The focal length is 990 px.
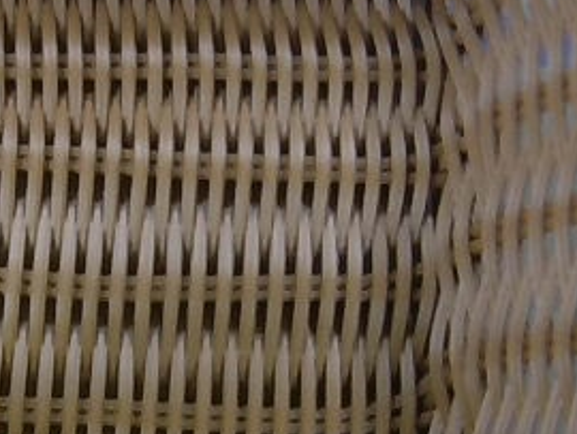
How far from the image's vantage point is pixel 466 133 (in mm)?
204

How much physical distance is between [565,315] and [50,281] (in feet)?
0.314

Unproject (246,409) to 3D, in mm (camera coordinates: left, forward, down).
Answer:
(8, 196, 38)

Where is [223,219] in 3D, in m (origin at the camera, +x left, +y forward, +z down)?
(0.013, 0.201, 0.000)

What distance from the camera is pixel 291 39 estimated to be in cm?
20.9

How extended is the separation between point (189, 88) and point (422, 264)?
59 millimetres

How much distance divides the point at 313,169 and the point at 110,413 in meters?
0.064

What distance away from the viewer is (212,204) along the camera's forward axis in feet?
0.653

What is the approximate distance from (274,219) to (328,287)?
0.057ft

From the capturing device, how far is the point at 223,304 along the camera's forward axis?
19.6 centimetres

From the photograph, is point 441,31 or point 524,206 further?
point 441,31

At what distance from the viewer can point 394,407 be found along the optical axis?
20.3cm

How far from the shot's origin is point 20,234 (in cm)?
19.4

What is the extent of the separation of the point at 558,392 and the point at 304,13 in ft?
0.294

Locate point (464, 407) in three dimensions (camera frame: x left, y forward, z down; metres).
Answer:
(-0.033, 0.195, 0.037)

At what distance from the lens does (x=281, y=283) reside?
19.8cm

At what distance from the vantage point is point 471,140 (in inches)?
8.00

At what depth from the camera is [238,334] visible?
19.7cm

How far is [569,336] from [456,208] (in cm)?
3.7
